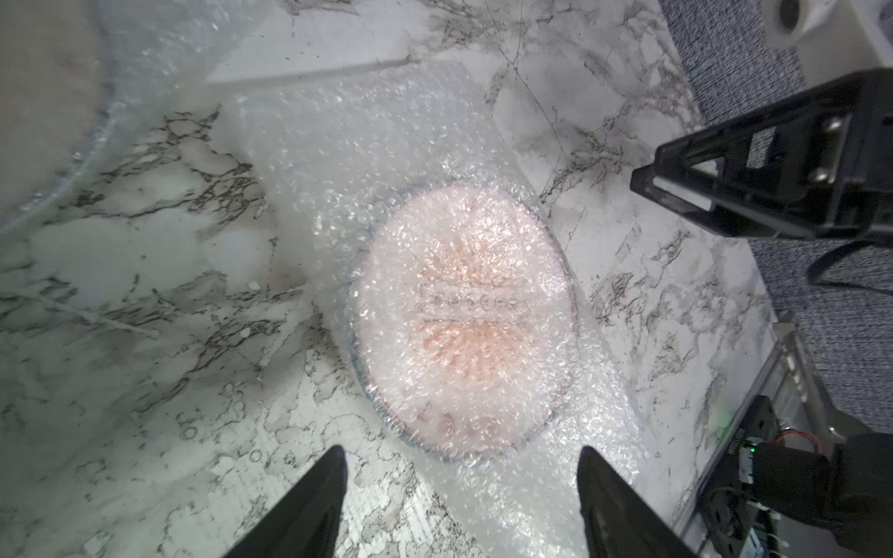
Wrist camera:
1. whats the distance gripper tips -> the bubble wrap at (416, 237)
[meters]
0.126
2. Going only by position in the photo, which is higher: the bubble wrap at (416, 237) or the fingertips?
the bubble wrap at (416, 237)
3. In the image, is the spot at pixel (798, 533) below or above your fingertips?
below
